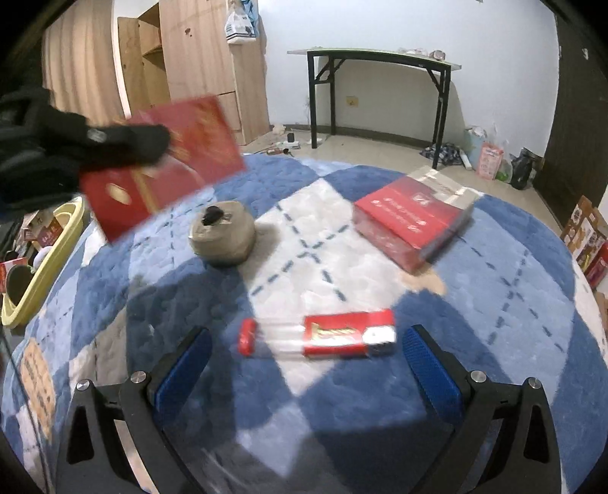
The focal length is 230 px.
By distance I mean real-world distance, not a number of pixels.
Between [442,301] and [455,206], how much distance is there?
0.218 ft

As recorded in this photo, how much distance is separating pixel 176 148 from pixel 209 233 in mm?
58

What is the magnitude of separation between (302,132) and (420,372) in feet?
6.55

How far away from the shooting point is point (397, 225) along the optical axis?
0.13m

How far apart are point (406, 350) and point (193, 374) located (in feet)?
0.33

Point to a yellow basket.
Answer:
(46, 264)

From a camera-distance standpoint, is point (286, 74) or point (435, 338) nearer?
point (435, 338)

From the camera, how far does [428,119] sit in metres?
1.33

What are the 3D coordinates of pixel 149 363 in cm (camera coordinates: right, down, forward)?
(-9.8, 6.3, 10.9)

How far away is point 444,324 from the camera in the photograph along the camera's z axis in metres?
0.11

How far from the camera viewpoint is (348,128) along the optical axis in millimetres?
1628

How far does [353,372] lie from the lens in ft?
0.33

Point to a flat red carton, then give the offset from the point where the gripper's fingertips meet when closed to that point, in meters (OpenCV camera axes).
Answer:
(414, 217), offset (0.063, -0.062, 0.001)

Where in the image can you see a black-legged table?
(380, 57)

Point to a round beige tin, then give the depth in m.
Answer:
(222, 234), 0.137 m

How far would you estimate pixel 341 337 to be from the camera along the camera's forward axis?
0.10m

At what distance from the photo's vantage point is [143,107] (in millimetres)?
1418

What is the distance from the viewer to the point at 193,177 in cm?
10.6

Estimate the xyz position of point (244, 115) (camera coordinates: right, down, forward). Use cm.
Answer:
(-47.9, -108.5, 147.3)

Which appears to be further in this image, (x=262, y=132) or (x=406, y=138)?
(x=262, y=132)

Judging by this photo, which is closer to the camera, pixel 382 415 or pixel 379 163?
pixel 382 415
